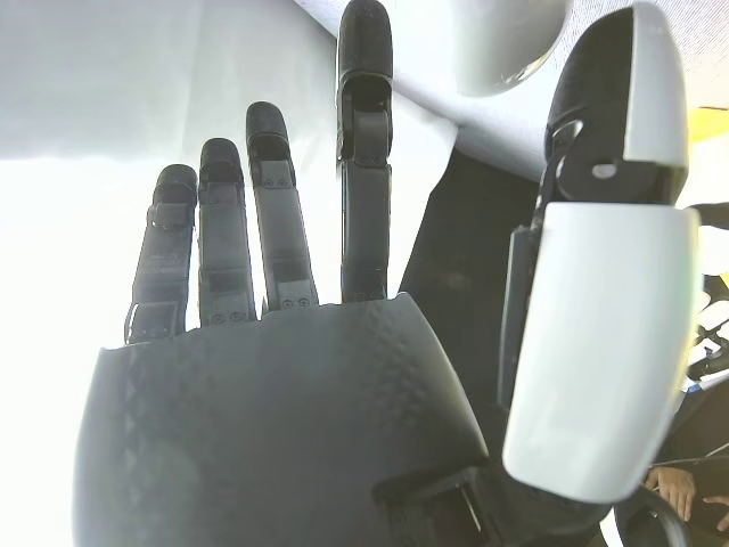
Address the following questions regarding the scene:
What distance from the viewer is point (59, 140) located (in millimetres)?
185

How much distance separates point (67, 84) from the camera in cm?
17.6

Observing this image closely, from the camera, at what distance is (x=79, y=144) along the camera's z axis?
19.3cm

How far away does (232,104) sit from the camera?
25.7cm

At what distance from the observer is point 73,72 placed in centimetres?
17.6

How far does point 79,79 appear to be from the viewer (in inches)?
7.05
